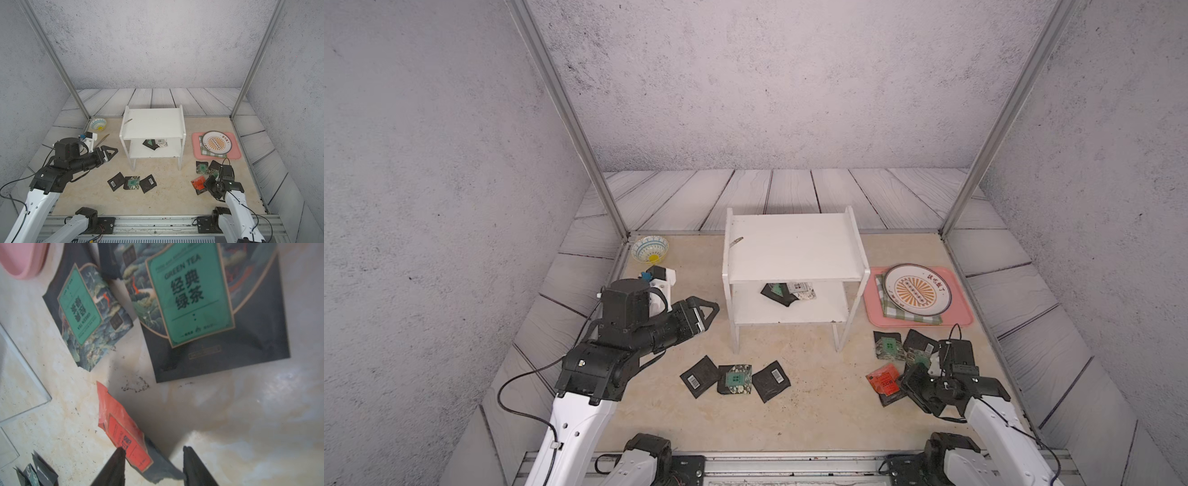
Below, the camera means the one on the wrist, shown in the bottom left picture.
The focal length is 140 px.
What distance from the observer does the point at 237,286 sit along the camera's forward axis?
6.9 centimetres

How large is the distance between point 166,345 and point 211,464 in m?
0.090

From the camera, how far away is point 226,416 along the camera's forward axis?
89mm

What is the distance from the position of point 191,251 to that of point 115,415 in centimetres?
10.5

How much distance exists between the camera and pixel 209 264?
0.229 feet

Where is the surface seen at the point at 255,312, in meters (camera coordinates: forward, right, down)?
(0.069, 0.044, -0.023)

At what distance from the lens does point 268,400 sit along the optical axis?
7.8 cm

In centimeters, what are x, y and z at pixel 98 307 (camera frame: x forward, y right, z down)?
(10.2, -4.8, -3.9)

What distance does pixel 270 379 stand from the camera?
7.5 centimetres

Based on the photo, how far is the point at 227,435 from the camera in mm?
91

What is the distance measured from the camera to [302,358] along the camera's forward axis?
6.8 cm

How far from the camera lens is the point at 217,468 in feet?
0.329

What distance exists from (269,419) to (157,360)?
0.245 feet

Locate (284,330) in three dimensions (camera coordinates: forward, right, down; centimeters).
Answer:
(6.7, 5.7, -1.4)

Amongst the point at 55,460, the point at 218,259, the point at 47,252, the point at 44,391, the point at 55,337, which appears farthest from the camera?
the point at 55,460

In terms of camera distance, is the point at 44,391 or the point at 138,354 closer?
the point at 138,354

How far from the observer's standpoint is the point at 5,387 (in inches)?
9.49

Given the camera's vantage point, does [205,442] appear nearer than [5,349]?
Yes

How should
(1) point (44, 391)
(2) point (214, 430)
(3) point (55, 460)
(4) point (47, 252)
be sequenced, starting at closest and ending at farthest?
(2) point (214, 430) < (4) point (47, 252) < (1) point (44, 391) < (3) point (55, 460)

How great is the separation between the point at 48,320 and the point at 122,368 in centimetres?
10.0

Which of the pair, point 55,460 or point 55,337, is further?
point 55,460

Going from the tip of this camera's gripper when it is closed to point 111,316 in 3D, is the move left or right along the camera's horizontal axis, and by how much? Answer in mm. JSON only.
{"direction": "left", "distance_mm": 32}

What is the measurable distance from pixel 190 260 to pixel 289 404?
0.285 feet

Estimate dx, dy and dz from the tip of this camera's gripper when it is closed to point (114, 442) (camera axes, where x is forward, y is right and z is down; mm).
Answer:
(15, -35, 4)

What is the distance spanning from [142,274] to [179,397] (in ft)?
0.255

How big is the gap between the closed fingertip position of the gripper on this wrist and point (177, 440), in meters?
0.024

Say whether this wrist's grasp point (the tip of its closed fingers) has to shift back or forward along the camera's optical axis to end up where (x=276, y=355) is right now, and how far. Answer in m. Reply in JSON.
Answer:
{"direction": "back", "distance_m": 0.021}
